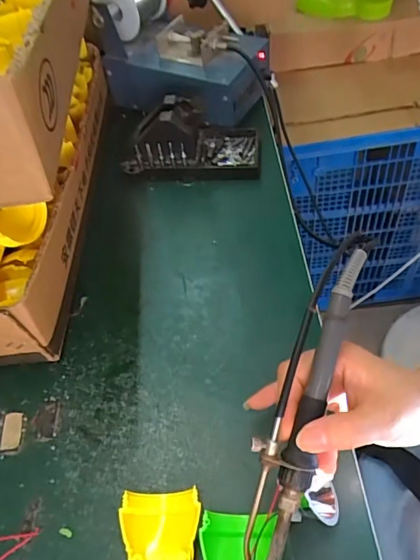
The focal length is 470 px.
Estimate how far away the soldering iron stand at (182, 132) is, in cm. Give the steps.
Endpoints: (131, 136), (259, 141)
True span ≈ 14.7 cm
Apparent span = √((259 - 131)² + (141 - 136)²) = 128 px
Distance from the camera = focal length × true span / apparent span = 470 × 14.7 / 128 = 54.0 cm
